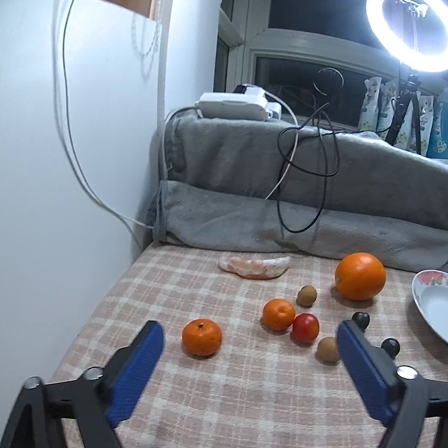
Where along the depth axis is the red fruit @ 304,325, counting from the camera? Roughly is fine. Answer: 25cm
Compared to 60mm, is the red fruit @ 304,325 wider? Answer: No
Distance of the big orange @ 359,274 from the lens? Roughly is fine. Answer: 29cm
